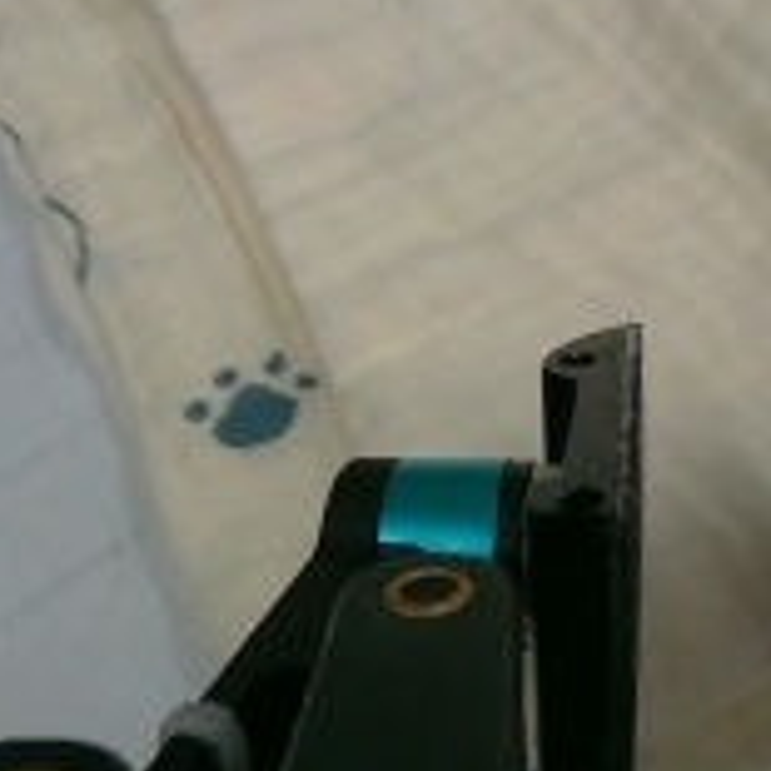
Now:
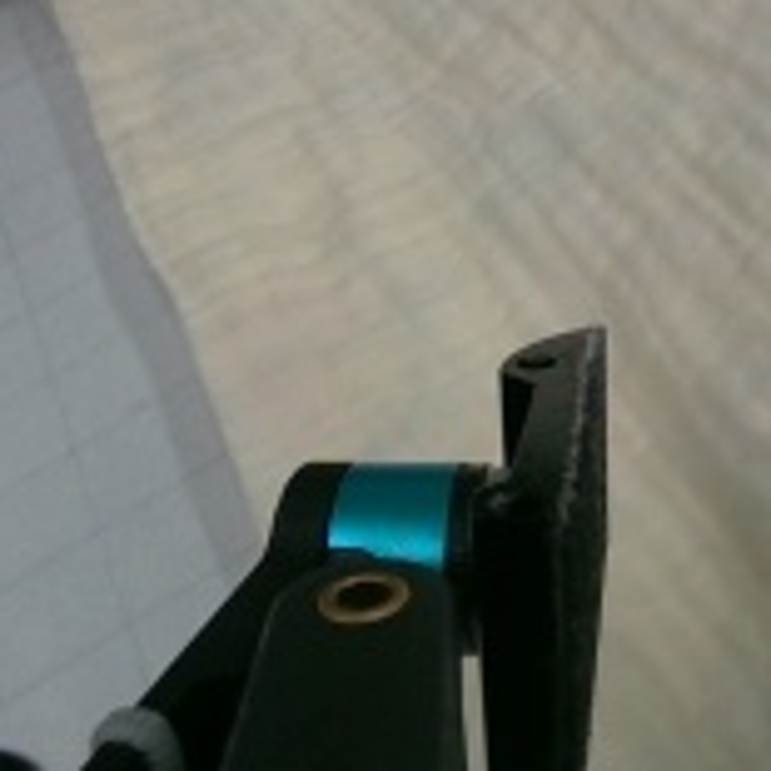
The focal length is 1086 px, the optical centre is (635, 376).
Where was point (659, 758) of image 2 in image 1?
hidden
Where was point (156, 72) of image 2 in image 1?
out of view
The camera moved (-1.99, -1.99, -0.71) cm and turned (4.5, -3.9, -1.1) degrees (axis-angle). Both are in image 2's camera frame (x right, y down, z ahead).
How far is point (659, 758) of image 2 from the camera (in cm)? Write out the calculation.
Same point in image 1: hidden, so can't triangulate
Estimated depth ≈ 13.9 cm
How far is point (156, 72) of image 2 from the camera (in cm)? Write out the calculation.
Same point in image 1: out of view, so can't triangulate
Estimated depth ≈ 24.8 cm
